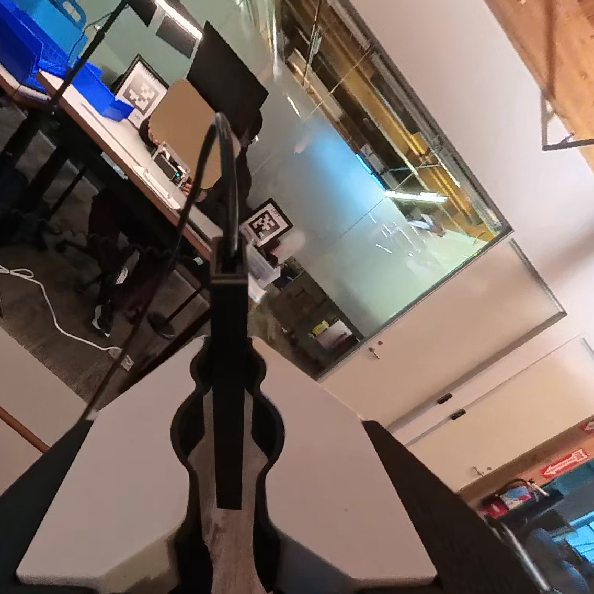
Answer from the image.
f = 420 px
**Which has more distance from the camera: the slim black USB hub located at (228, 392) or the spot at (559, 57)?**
the spot at (559, 57)

